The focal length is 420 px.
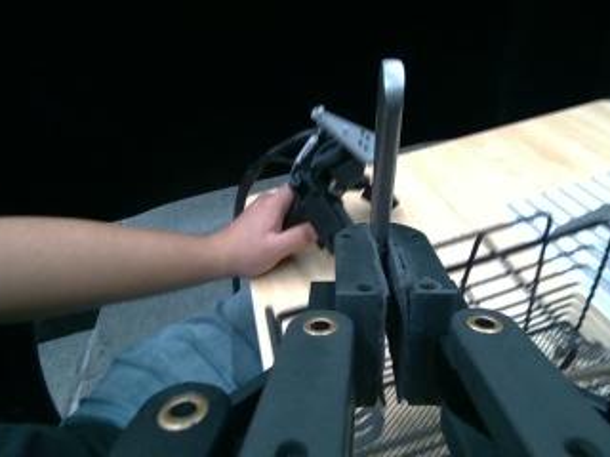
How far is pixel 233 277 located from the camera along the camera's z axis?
0.434 metres

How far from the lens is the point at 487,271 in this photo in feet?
1.251

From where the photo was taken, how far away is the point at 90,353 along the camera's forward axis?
1360mm

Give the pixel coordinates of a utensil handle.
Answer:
(387, 143)

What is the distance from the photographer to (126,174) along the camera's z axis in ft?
4.269

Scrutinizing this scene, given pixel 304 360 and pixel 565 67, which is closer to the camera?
pixel 304 360

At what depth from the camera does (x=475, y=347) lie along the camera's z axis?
62 mm

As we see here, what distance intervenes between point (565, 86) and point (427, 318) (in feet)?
5.379

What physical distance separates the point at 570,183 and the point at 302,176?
32.0 cm

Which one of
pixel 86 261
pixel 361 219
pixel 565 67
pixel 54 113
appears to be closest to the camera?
pixel 86 261

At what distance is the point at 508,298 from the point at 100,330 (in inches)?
55.14

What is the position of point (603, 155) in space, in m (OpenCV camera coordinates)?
(0.378, -0.093, 0.489)

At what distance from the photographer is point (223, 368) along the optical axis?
1.456 ft

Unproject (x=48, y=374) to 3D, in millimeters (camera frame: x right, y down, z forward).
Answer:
(-775, 444, 1328)

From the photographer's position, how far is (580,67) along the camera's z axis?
132.5cm

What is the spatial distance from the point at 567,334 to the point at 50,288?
0.423m

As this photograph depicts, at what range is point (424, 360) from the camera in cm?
7.7

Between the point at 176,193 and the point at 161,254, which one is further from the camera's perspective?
the point at 176,193
